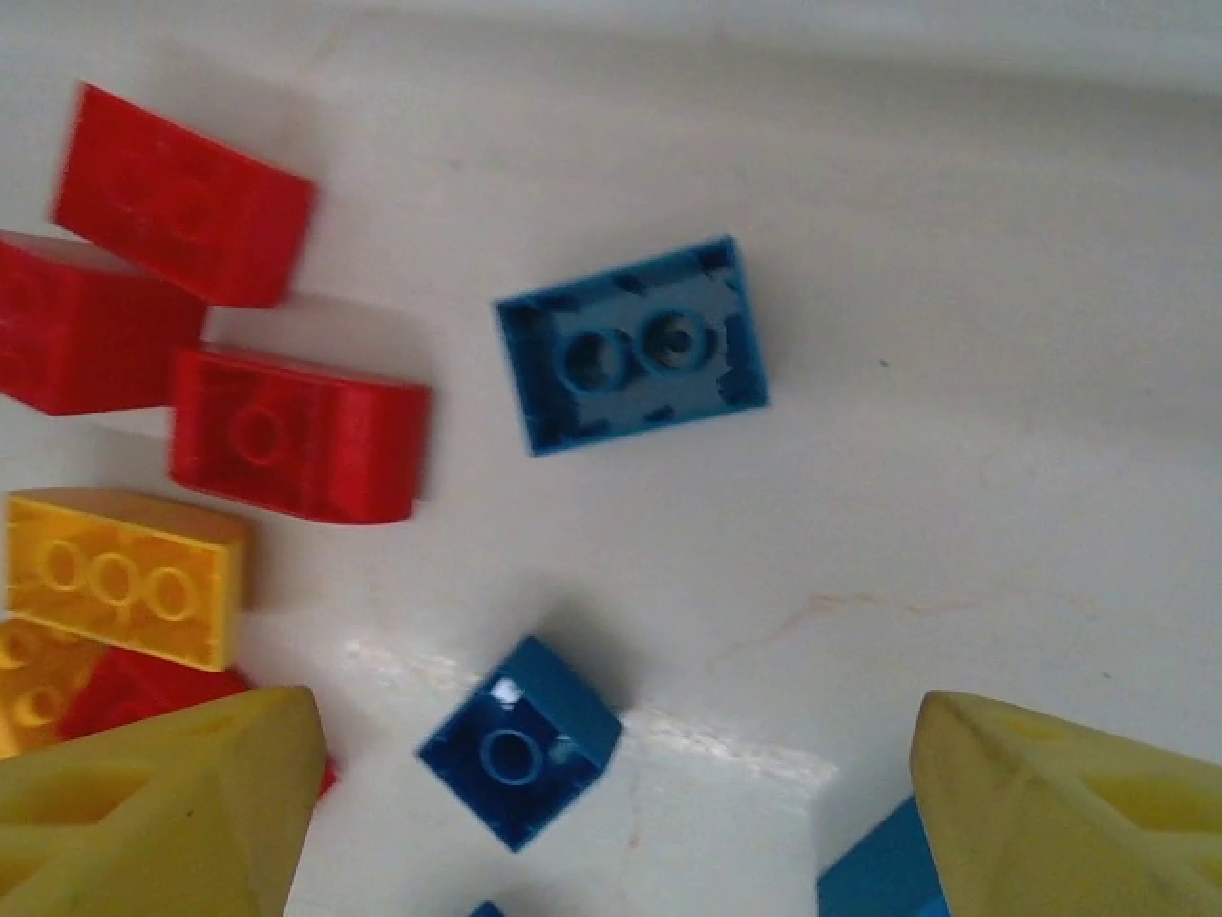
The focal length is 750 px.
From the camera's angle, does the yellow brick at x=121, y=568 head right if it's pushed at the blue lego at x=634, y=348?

Yes.

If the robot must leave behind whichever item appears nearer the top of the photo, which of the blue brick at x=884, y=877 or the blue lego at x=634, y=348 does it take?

The blue brick.

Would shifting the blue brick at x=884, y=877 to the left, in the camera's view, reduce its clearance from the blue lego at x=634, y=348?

Yes.

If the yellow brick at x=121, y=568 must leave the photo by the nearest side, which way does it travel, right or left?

Left.

